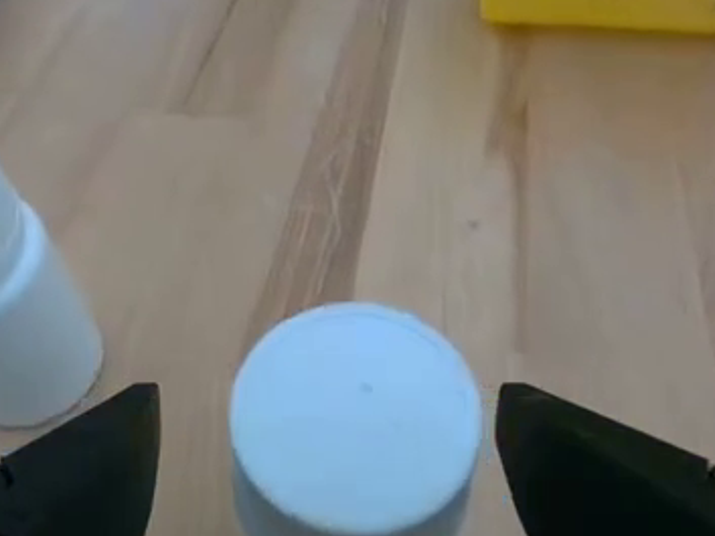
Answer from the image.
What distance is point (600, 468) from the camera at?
3.2 inches
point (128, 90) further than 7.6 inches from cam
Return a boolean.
True
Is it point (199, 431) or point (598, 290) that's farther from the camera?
Point (598, 290)
